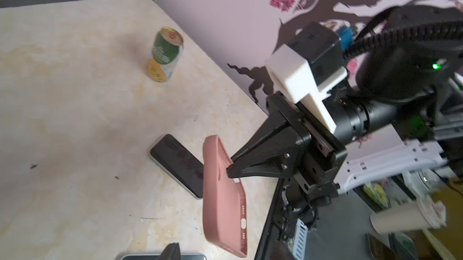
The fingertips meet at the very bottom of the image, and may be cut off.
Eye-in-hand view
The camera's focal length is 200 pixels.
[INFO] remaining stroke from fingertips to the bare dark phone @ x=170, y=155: 31.3 cm
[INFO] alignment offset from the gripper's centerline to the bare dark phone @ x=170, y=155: left 11.4 cm, down 13.1 cm
